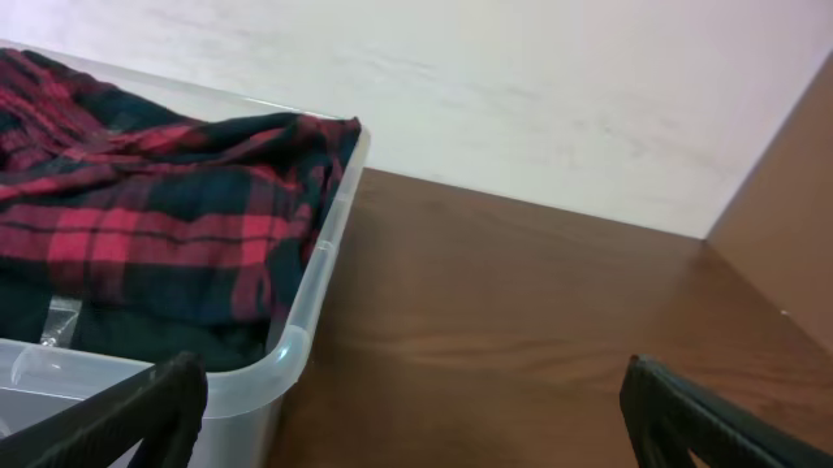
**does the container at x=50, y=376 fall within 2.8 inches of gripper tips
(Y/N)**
N

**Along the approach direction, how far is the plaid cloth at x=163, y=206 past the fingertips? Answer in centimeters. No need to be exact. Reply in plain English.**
Projected onto the approach axis, the distance from the fingertips to the plaid cloth at x=163, y=206 comes to 12 centimeters.

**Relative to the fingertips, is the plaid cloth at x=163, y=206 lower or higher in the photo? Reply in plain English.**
The plaid cloth at x=163, y=206 is higher in the photo.

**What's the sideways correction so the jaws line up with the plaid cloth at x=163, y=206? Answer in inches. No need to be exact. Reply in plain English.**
Taken left-right from the claw, the plaid cloth at x=163, y=206 is located 5 inches left.

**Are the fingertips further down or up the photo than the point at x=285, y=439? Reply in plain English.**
In the photo, the fingertips appear further up.

